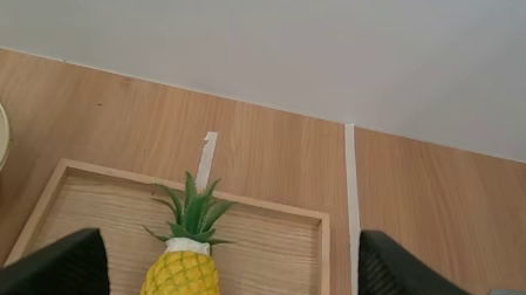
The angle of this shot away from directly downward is 40°.
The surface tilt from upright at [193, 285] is 76°.
